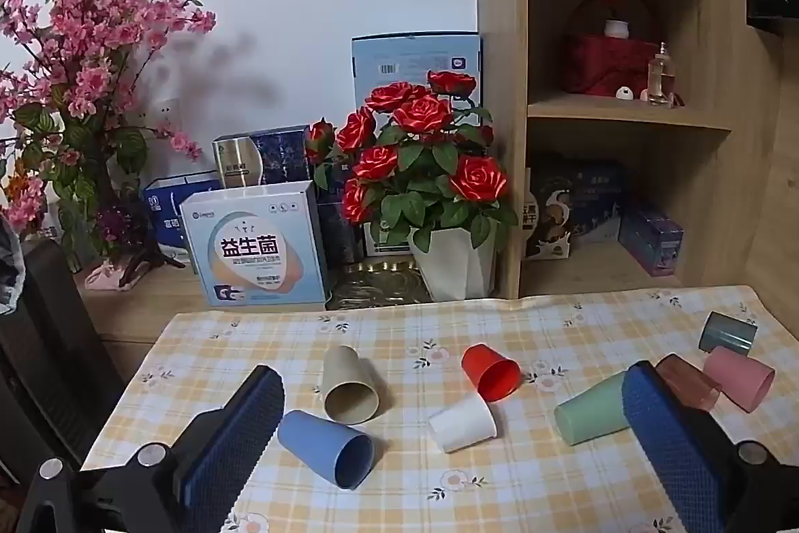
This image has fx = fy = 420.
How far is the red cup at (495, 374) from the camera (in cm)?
59.5
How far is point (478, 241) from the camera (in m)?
0.618
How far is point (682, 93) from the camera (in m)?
0.767
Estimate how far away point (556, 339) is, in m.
0.661
